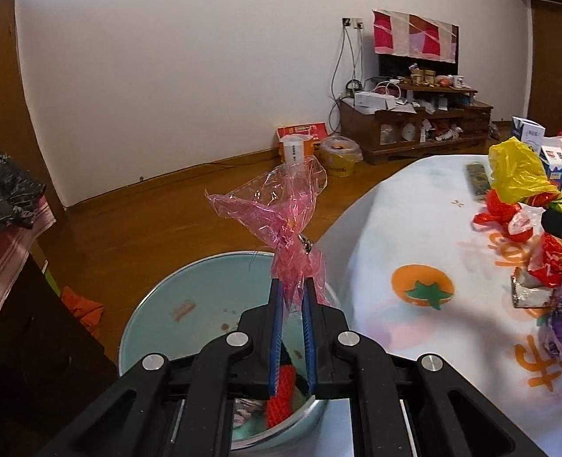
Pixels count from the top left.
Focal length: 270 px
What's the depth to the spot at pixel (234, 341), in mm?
About 76mm.
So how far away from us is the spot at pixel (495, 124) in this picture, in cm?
About 245.8cm.
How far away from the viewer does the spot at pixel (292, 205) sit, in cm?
About 16.2cm.
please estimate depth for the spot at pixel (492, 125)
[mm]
About 2235mm.
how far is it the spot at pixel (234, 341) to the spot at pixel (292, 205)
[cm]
About 10.0cm.
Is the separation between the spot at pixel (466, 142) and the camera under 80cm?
No.
